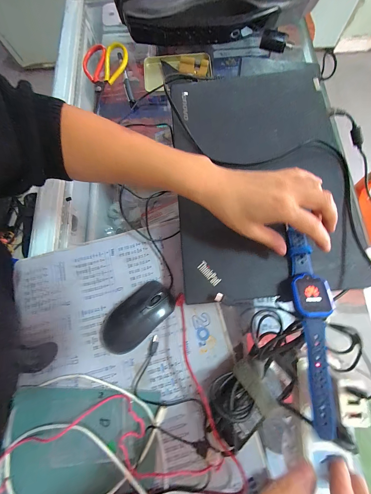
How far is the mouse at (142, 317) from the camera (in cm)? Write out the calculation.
Endpoints: (105, 348), (167, 288)
True span ~ 12.0 cm
Apparent span = sqrt((167 - 105)**2 + (348 - 288)**2) = 86 px
Focal length ~ 210 px
Depth = focal length * true span / apparent span = 210 * 12.0 / 86 = 29.3 cm
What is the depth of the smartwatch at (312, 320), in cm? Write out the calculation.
Endpoints: (300, 233), (334, 441)
True span ~ 22.4 cm
Apparent span = sqrt((334 - 300)**2 + (441 - 233)**2) = 211 px
Depth = focal length * true span / apparent span = 210 * 22.4 / 211 = 22.3 cm
